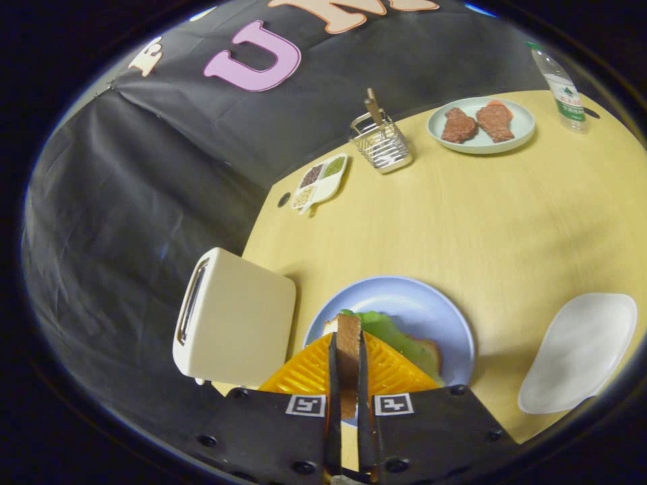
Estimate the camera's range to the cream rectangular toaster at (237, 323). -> about 0.261 metres
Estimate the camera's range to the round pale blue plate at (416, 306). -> about 0.211 metres
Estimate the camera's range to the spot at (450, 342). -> about 0.163 metres
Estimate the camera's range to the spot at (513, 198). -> about 0.194 metres
